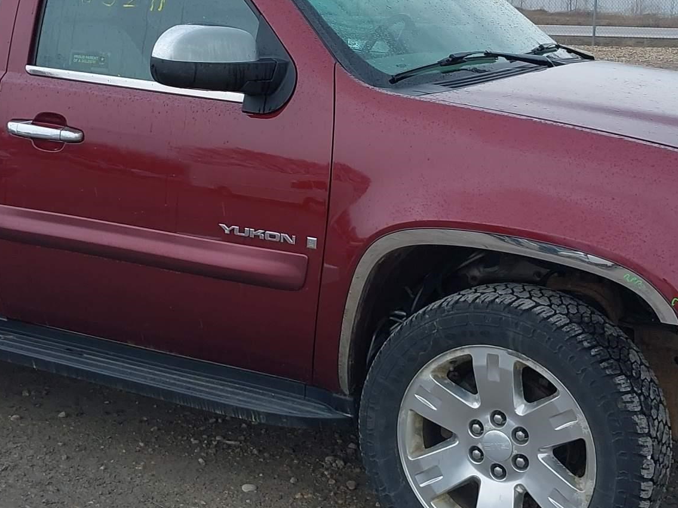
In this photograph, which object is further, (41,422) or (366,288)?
(41,422)

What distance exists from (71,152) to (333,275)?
100 cm

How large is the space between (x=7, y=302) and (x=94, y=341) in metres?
0.37

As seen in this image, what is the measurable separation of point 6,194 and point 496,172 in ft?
5.68

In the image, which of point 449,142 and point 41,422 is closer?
point 449,142

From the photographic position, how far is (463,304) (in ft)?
11.2

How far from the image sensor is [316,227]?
11.6 ft

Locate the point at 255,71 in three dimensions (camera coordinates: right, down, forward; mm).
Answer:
(-243, -533, 3499)

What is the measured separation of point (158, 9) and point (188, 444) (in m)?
1.59

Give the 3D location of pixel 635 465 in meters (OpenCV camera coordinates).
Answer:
(0.77, 0.55, 3.20)

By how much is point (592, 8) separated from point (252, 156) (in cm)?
3080

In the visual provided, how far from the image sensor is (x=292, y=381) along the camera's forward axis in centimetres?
381

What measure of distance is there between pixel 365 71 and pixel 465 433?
1.09 meters

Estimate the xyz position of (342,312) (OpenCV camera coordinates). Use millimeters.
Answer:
(10, 171, 3572)

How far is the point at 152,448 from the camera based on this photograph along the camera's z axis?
4.40 m

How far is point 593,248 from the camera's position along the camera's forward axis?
317cm

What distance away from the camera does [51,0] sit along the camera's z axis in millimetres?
4050

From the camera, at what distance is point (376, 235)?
345 centimetres

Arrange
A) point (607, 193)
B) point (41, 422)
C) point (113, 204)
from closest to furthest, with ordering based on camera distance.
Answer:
1. point (607, 193)
2. point (113, 204)
3. point (41, 422)

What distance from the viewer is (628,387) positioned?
320 cm

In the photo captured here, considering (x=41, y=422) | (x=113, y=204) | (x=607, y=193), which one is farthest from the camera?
(x=41, y=422)

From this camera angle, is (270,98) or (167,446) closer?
(270,98)

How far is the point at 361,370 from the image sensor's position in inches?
148
